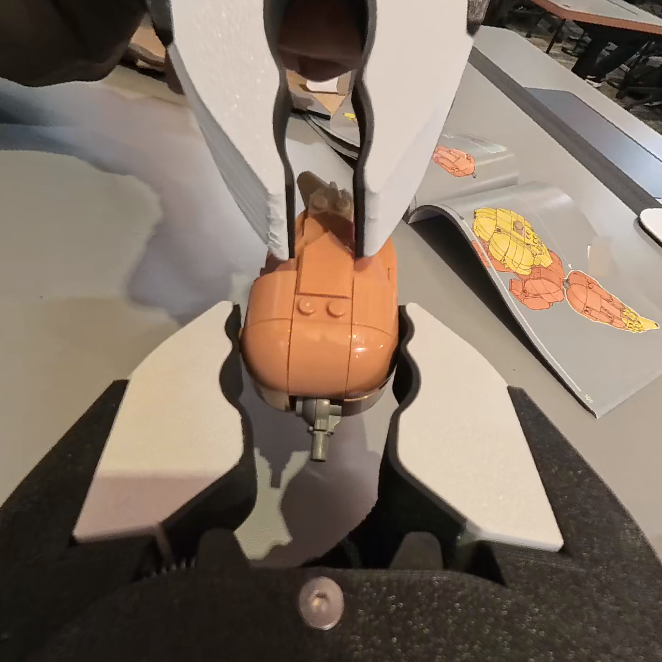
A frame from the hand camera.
Distance (the surface at (x=11, y=195), the surface at (x=362, y=344)): 11 inches.
est. distance the surface at (x=623, y=363) to the surface at (x=63, y=430): 12 inches.
camera range to the surface at (x=171, y=110): 13 inches.
